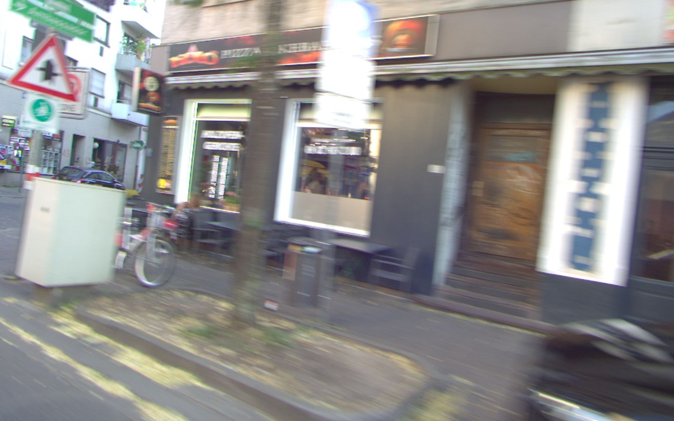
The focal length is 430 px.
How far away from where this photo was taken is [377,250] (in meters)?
6.77

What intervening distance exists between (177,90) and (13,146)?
63.9 ft

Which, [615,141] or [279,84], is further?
[615,141]

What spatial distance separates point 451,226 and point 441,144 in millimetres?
1270

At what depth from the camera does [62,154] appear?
2239 cm

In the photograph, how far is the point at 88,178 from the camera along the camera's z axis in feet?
64.2

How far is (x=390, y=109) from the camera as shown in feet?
22.7

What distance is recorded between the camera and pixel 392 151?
6900 mm

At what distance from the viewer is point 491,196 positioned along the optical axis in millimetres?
7287

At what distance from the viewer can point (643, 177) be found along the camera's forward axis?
5.61m

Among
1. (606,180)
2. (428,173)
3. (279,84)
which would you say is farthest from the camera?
(428,173)

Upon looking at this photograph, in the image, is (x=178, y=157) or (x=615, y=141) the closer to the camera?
(x=615, y=141)

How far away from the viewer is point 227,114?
9.31 meters

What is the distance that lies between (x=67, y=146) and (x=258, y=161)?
23388 mm

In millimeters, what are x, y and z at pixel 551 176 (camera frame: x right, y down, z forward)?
(3251, -506, 6629)

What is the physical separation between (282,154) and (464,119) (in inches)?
127

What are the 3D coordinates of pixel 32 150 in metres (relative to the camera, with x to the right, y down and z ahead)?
(-14.63, -2.80, 20.49)

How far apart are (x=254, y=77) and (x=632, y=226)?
5094 millimetres

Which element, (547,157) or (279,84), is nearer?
(279,84)

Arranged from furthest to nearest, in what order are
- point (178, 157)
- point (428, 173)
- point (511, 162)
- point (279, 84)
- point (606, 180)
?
point (178, 157), point (511, 162), point (428, 173), point (606, 180), point (279, 84)

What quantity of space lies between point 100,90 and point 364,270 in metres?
24.0

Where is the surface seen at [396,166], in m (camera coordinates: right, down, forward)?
(0.95, -0.67, 6.90)

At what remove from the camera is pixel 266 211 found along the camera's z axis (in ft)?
12.9
